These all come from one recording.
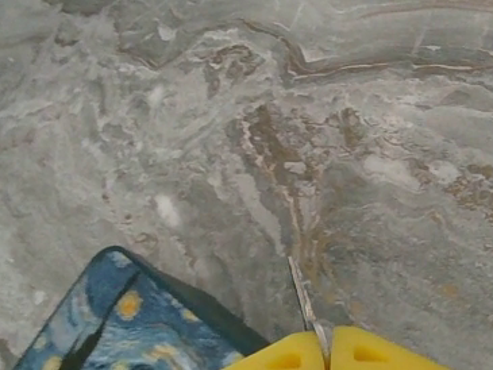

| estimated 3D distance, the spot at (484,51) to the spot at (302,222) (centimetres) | 14.8 |
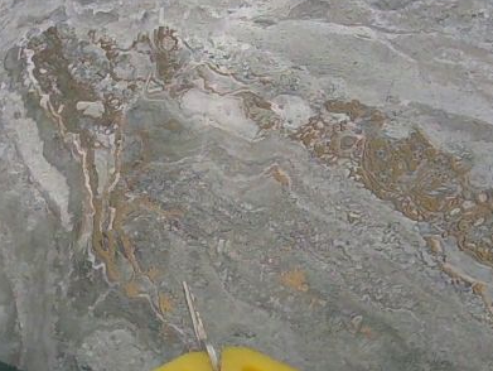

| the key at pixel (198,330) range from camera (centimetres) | 16.6 |
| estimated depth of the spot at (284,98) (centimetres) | 19.4 |
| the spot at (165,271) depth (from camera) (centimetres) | 18.1 |
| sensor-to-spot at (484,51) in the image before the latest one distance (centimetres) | 29.3 |
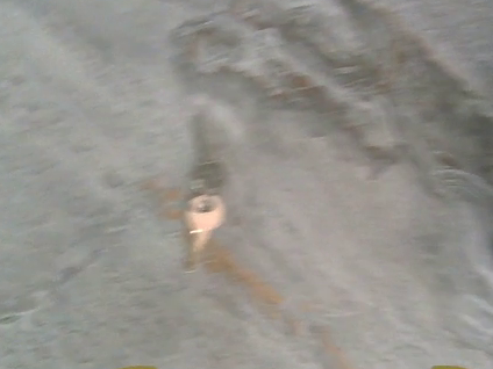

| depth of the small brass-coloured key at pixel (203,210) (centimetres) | 17.8 |
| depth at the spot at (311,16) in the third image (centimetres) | 19.5 |
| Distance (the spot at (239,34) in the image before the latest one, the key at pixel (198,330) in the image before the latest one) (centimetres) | 12.4 |
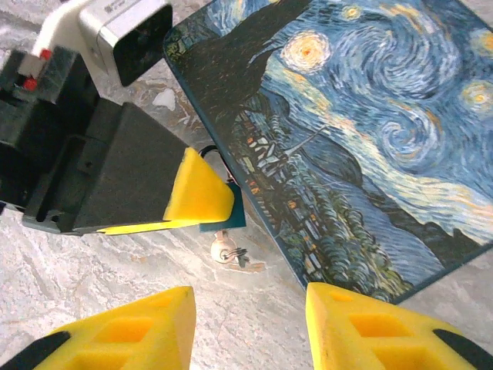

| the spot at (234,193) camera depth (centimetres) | 16.1 |
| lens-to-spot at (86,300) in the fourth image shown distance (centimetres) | 21.6 |
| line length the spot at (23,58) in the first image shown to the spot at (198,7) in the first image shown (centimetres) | 22.4 |
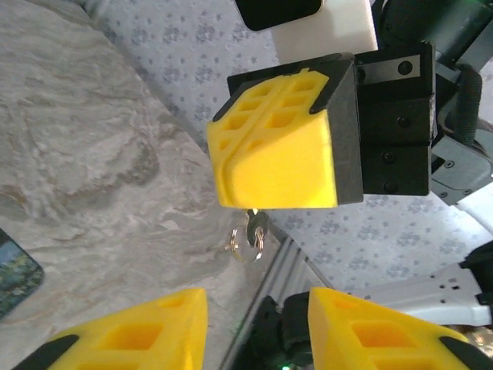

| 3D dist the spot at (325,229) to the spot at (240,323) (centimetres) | 30.7 |
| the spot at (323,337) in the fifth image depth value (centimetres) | 7.5 |
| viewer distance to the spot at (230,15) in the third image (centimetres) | 18.6 |
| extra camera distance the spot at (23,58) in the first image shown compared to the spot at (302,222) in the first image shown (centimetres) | 27.0 |
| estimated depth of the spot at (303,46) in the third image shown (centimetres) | 19.3 |
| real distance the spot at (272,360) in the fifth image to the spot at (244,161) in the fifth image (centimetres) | 43.9 |
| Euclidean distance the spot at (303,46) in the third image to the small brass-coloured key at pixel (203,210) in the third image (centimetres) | 8.0 |
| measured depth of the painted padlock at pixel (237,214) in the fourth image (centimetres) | 16.0 |
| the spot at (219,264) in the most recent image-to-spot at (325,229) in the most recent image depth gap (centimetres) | 16.2 |
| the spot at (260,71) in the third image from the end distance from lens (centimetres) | 18.8 |
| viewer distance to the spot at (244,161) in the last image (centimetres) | 8.6 |
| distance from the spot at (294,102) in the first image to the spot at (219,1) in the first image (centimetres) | 15.0 |
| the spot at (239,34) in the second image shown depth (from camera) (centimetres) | 21.2 |
